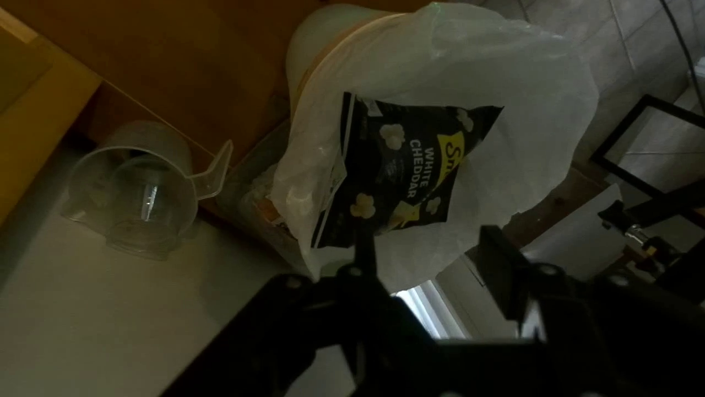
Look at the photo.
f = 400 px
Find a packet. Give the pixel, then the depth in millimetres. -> <402, 166>, 284 mm
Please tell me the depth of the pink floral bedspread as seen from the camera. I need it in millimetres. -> Pink floral bedspread not visible
